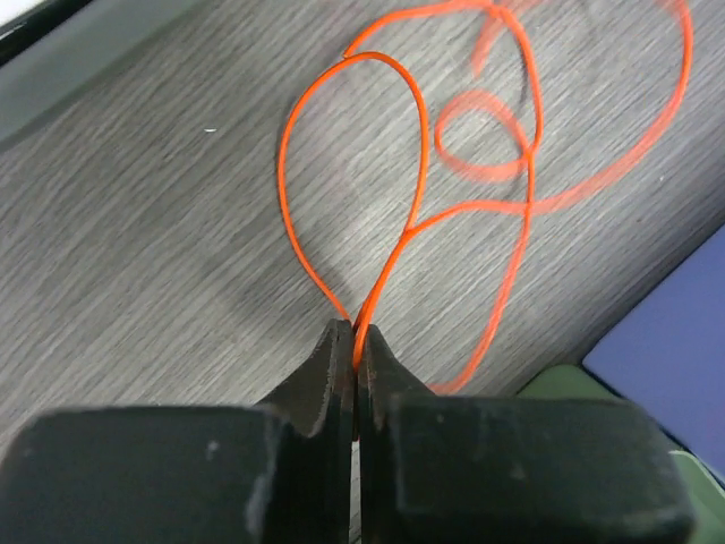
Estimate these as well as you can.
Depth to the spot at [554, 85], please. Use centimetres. Its depth is about 15.3 cm.
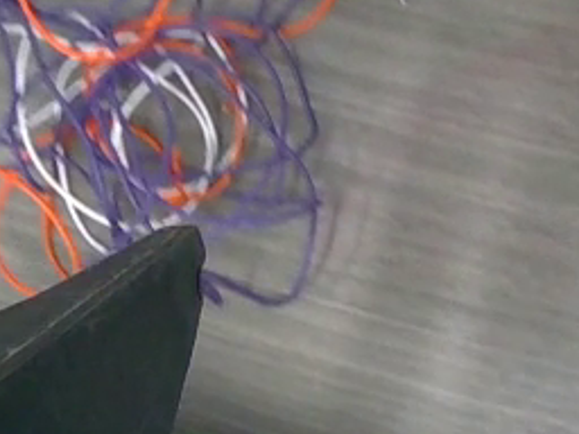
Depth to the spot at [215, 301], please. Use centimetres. Its depth is about 30.9 cm.
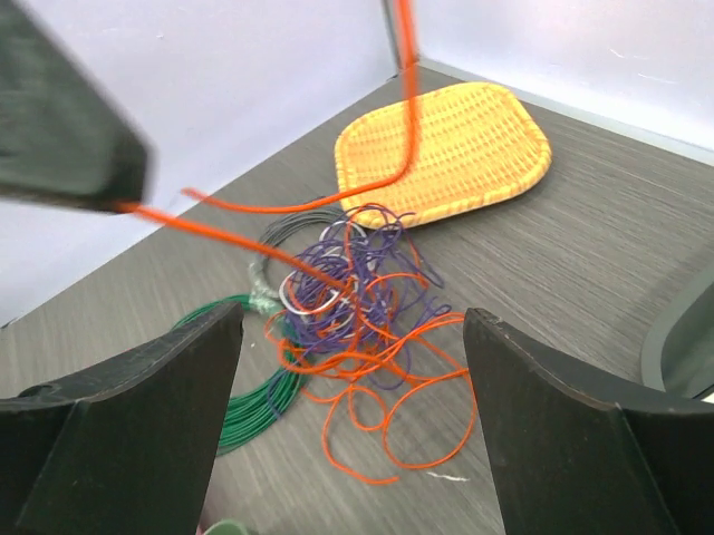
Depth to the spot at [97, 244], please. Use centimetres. Its depth is about 56.3 cm.
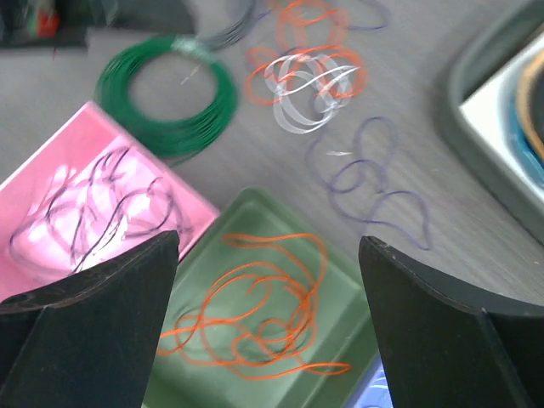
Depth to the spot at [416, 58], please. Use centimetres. Its depth is about 39.9 cm.
